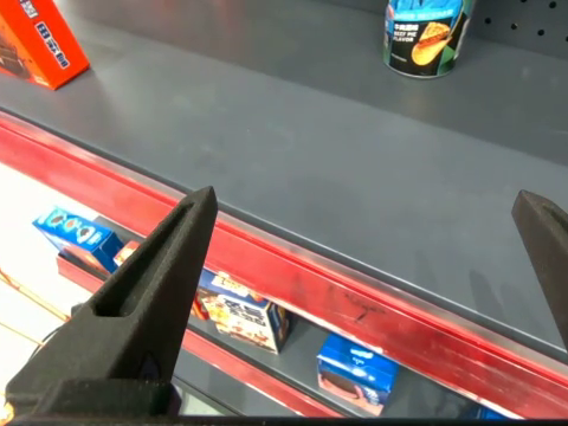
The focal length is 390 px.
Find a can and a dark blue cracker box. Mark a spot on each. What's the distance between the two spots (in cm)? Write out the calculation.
Can: at (425, 23), depth ≈ 32.4 cm
Dark blue cracker box: at (356, 372), depth ≈ 42.2 cm
Gap across the image ≈ 34.1 cm
Depth gap = 42.2 - 32.4 = 9.8 cm
Straight-line distance = √(gap across the image² + depth gap²) = √(34.1² + 9.8²) = 35.5 cm
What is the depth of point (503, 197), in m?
0.27
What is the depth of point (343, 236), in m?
0.25
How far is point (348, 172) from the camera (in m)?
0.29
